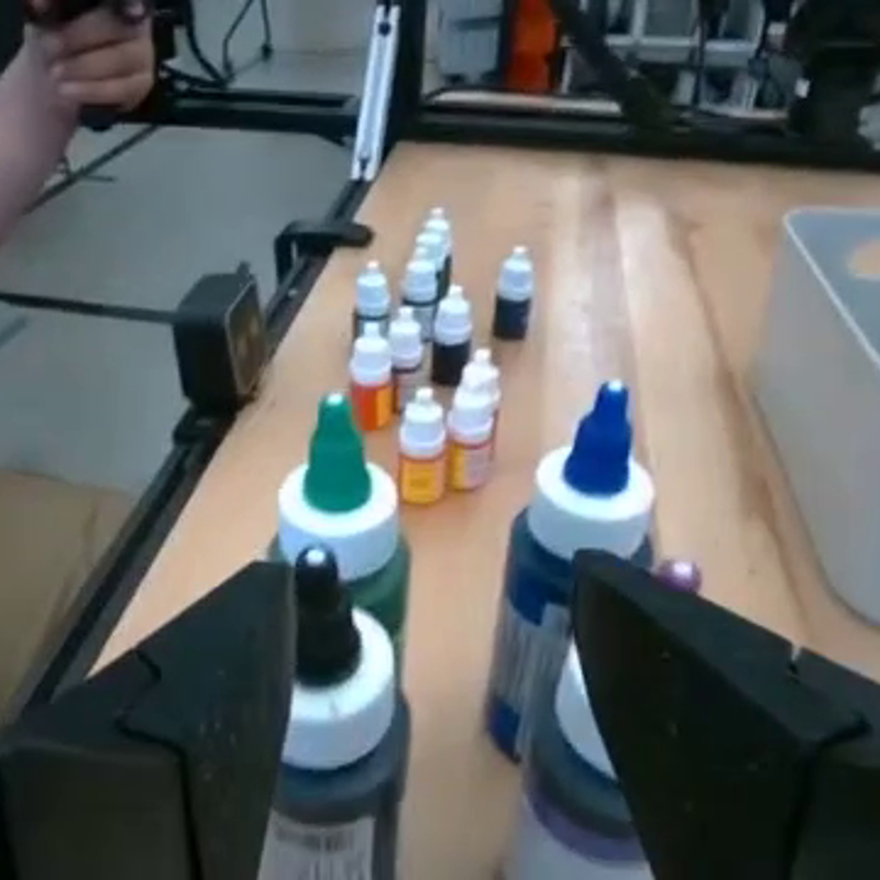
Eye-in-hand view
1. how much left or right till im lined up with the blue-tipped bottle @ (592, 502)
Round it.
right: 4 cm
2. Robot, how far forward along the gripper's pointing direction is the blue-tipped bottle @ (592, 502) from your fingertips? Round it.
7 cm
